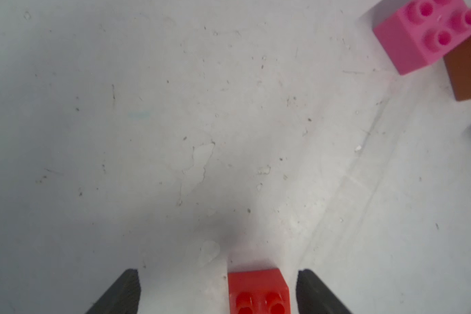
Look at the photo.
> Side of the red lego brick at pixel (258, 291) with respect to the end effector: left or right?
Right
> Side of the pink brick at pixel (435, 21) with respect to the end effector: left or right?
Right
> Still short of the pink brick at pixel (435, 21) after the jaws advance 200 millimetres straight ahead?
No
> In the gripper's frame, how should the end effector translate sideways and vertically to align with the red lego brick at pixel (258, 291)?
Right by 2.0 centimetres / down by 2.7 centimetres
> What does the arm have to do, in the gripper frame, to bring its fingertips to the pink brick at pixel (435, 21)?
Right by 11.1 centimetres / up by 9.1 centimetres / forward by 7.1 centimetres
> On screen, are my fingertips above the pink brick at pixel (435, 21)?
No
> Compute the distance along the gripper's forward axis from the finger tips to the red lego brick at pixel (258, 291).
1.5 centimetres
